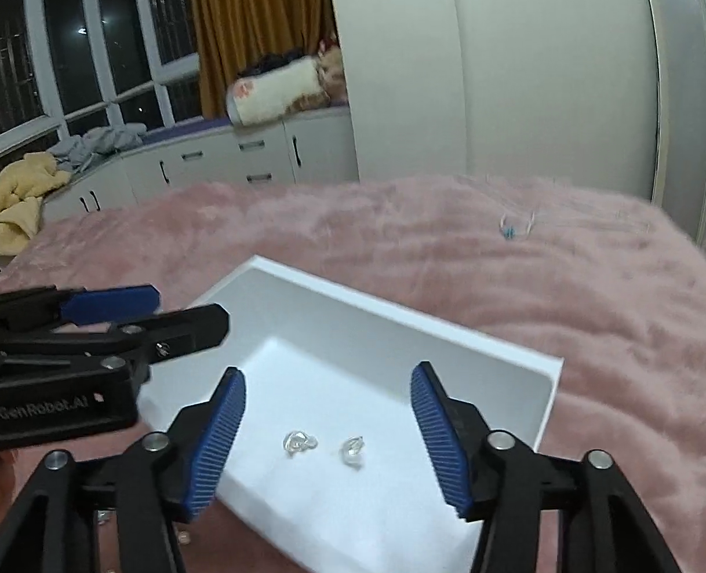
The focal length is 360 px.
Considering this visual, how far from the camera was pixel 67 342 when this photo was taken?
0.278 ft

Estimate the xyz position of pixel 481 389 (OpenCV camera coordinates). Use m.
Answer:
(0.095, 0.075, 0.241)

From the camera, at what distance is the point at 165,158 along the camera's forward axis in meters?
1.642

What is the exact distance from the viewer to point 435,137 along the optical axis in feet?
3.605

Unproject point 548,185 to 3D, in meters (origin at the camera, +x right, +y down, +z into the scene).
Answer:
(0.391, -0.197, 0.611)

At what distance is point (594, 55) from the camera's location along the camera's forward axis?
0.823 meters

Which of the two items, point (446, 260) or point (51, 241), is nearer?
point (446, 260)

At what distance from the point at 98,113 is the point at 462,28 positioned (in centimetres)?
262.3

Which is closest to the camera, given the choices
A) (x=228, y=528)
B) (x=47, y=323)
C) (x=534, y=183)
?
(x=47, y=323)

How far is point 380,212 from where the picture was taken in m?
0.589

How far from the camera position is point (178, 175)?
168.6 cm

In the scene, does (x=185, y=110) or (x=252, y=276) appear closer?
(x=252, y=276)

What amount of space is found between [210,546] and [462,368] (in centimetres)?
23.7

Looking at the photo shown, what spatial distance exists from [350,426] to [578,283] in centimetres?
31.8

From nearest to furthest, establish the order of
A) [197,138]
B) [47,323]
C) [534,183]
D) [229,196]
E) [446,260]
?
[47,323] < [446,260] < [534,183] < [229,196] < [197,138]

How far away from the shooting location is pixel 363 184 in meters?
0.726

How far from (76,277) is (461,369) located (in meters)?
0.567

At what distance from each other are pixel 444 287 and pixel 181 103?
2.448 meters

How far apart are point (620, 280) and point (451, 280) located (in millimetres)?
239

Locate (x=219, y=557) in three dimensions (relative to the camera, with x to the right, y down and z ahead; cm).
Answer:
(-9.7, 20.7, 19.8)

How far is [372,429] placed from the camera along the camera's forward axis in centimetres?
29.3

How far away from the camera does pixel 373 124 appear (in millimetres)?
1103
